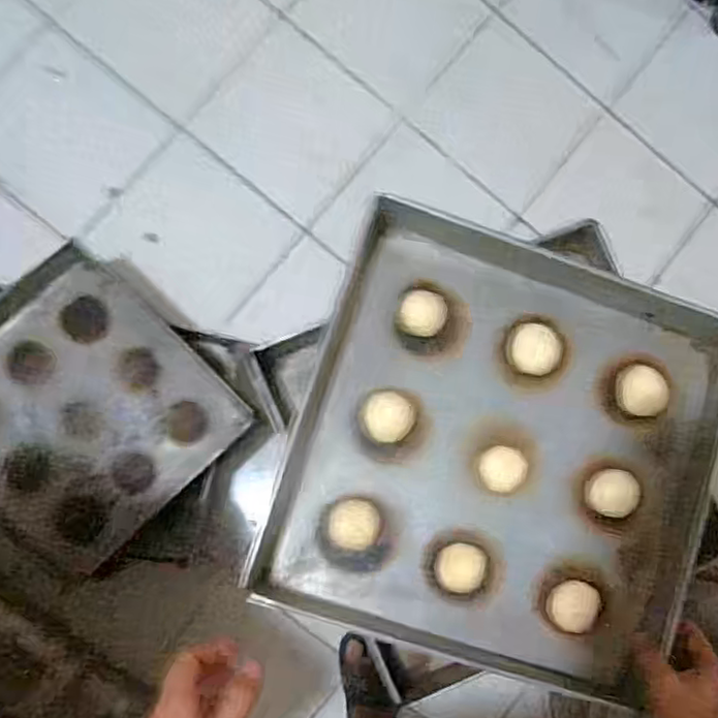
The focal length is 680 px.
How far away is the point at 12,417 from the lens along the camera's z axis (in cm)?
124.0

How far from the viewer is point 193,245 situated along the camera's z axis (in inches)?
56.20

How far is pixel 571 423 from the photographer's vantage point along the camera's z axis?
69.9 cm

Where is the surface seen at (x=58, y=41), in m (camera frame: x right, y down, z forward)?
(-0.533, -0.558, 1.492)

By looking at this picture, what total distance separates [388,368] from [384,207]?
0.521 ft

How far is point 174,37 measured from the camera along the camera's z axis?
155.2 cm

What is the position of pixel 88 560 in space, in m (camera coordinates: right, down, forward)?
(-0.435, 0.344, 1.159)

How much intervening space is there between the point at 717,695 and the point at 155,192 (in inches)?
50.59

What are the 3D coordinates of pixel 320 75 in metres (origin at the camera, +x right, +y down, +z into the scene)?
(-0.056, -0.545, 1.524)

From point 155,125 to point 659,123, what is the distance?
1079 mm

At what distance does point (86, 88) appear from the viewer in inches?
57.93

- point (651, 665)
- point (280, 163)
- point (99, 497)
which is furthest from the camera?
point (280, 163)

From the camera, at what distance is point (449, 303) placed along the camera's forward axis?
73.2 centimetres

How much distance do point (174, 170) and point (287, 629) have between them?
896 mm

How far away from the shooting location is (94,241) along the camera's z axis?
143.1cm

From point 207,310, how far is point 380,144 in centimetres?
47.8

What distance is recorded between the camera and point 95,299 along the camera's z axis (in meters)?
1.277

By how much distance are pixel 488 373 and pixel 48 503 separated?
84.1 centimetres

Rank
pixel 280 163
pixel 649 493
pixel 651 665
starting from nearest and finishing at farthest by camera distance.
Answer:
pixel 651 665, pixel 649 493, pixel 280 163

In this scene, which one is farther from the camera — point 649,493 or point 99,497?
point 99,497

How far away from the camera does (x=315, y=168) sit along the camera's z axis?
4.759ft

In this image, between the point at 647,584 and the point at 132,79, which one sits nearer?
the point at 647,584

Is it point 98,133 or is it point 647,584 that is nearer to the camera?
point 647,584
